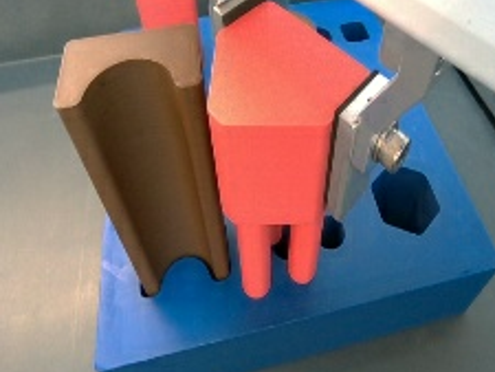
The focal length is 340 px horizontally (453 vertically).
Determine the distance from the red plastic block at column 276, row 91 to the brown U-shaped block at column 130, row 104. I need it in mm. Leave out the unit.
58

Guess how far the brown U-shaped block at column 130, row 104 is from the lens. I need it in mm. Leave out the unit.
130

